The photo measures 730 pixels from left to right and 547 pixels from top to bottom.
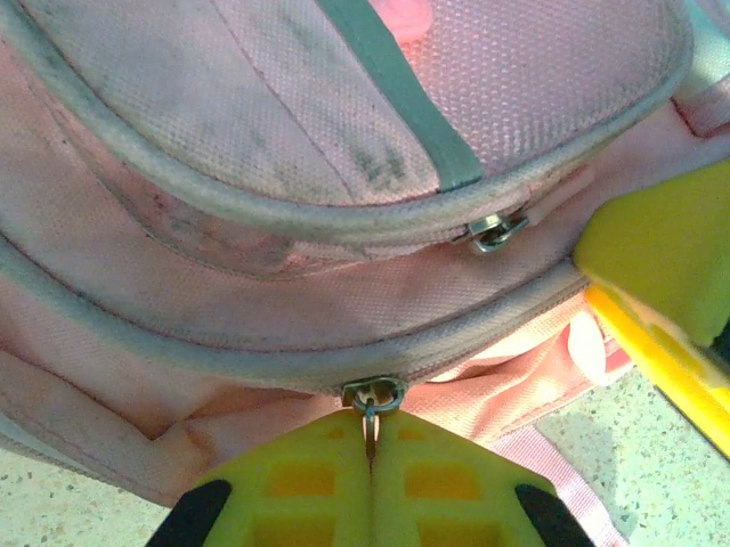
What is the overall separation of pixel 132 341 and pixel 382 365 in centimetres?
4.8

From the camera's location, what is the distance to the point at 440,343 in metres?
0.086

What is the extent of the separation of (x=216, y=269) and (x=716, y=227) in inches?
3.38

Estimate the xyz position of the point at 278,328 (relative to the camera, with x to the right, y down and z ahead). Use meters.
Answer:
(-0.017, 0.011, 0.087)

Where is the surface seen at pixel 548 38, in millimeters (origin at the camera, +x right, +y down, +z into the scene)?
(34, -44, 83)

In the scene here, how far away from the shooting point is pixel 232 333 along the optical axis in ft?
0.282

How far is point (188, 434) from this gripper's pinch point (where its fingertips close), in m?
0.048

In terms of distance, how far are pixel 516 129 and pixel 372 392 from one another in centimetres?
5.6

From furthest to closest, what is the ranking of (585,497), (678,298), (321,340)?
(585,497), (321,340), (678,298)

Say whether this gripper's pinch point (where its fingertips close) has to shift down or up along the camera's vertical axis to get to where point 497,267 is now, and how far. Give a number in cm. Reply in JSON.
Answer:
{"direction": "up", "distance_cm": 3.5}

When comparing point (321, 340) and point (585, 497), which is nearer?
point (321, 340)

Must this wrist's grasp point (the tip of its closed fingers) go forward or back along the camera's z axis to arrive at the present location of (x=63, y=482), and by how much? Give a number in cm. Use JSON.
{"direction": "forward", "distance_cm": 6.7}

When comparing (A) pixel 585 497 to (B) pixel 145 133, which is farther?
(A) pixel 585 497

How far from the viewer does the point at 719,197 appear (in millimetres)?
66

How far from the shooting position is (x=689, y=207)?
0.070 m

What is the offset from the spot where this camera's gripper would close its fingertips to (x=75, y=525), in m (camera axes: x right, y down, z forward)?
(-0.106, 0.058, 0.067)

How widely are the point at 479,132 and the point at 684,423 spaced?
245mm

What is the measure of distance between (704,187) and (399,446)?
0.064 meters

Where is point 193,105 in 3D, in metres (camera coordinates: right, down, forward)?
(-0.028, -0.027, 0.071)

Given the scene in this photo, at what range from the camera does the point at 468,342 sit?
88 millimetres

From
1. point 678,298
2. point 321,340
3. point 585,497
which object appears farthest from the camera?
point 585,497

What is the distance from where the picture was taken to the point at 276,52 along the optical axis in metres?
0.075

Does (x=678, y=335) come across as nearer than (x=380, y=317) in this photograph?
Yes

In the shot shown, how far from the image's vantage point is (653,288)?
6.9 centimetres

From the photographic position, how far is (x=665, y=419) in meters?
0.234

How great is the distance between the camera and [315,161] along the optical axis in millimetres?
72

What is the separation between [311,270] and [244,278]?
0.046 feet
